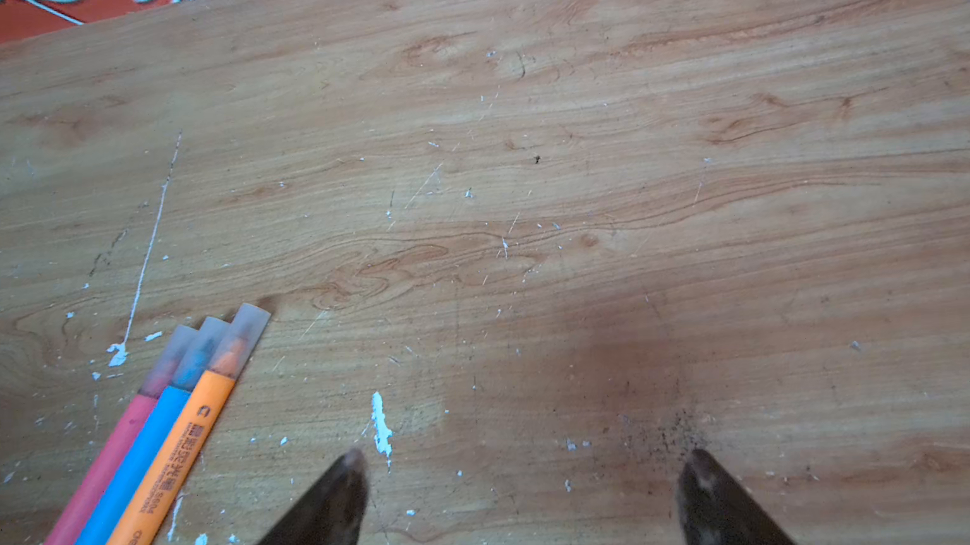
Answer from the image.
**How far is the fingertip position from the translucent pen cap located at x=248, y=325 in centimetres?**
Approximately 20.1cm.

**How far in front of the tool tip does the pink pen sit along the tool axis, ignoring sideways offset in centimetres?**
10.2cm forward.

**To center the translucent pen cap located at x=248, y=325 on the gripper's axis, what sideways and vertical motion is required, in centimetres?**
You'd move 14.6cm to the left and 6.0cm down.

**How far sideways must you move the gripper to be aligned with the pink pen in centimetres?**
Close to 18.9cm to the left.

